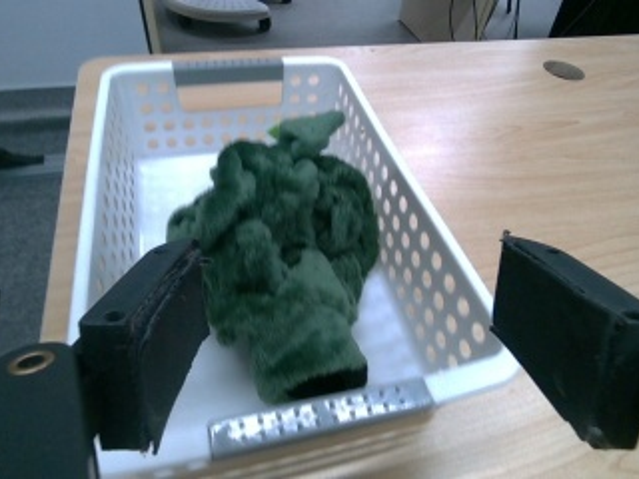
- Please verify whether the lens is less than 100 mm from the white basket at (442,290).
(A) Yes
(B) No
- B
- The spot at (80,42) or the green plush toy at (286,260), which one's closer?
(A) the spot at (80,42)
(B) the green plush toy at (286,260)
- B
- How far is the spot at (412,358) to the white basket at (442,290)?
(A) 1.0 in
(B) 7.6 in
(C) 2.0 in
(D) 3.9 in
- C
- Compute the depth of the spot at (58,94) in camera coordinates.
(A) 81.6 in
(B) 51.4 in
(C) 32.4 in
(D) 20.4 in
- B
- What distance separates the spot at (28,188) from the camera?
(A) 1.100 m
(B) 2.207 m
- A
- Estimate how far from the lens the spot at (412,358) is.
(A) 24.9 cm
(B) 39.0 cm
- A
